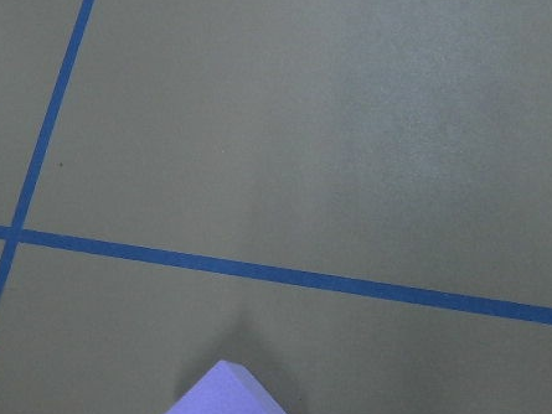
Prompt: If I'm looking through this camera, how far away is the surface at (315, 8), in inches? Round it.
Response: 17

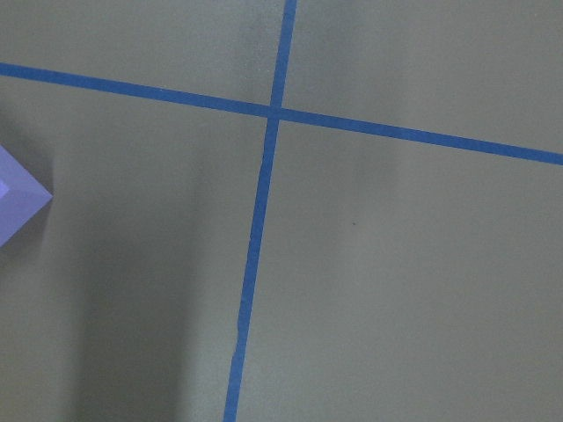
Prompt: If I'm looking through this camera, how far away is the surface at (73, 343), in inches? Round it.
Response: 13

